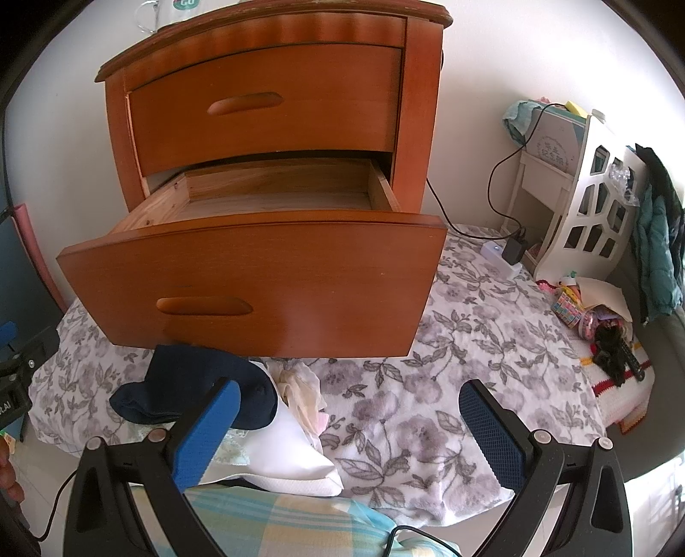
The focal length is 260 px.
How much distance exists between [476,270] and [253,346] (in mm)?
531

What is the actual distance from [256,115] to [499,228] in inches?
31.78

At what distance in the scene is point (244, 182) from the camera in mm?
413

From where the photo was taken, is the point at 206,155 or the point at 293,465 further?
the point at 206,155

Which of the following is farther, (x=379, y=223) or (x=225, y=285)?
(x=225, y=285)

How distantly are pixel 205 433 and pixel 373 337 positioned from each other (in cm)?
17.9

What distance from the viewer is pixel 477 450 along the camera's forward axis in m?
0.287

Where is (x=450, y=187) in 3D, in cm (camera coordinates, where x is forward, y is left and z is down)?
(67.0, -29.9, -32.9)

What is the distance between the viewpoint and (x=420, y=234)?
0.538 ft

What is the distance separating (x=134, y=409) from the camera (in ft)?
0.541

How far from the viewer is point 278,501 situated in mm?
173

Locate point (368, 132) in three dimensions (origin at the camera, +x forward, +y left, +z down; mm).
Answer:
(281, -27, -213)

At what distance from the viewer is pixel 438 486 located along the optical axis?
246 mm

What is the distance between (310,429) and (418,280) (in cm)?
21.5

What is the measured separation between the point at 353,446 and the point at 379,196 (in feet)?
1.065

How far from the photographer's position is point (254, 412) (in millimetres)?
208

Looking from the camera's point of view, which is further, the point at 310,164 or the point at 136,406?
the point at 310,164

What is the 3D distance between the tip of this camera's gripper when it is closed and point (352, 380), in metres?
0.253

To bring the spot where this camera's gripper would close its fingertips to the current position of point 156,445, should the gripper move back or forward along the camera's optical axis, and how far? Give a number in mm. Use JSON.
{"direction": "back", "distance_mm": 73}

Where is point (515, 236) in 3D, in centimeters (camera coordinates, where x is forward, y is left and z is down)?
(51.5, -39.7, -15.3)

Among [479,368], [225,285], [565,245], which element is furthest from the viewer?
[565,245]

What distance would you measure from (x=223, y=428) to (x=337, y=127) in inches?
12.92

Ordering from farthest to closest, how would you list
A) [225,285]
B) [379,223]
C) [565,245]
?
[565,245] → [225,285] → [379,223]

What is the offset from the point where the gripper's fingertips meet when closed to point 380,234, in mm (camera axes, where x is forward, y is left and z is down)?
(34, -21, -79)

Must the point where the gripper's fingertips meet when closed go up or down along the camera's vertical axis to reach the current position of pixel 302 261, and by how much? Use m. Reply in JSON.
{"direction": "up", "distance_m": 0.064}

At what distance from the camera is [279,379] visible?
0.328m

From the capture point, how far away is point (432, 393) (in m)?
0.354
